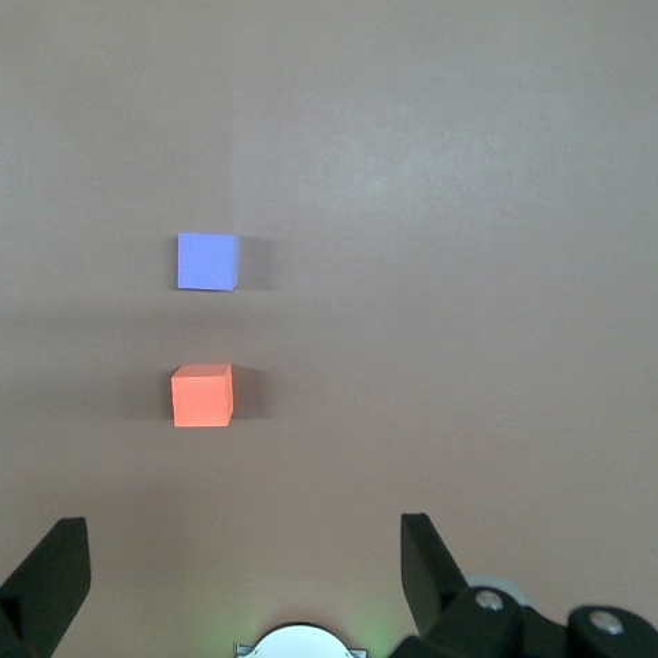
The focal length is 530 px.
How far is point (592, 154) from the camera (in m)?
0.599
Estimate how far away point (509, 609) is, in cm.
10.0
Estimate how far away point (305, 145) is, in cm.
61.1
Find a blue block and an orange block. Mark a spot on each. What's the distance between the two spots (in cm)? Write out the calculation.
Blue block: pixel (209, 254), depth ≈ 57.8 cm
Orange block: pixel (202, 390), depth ≈ 61.0 cm
Gap in the image plane ≈ 15.2 cm
Depth gap = 61.0 − 57.8 = 3.2 cm
Distance = √(gap in the image plane² + depth gap²) = √(15.2² + 3.2²) = 15.5 cm
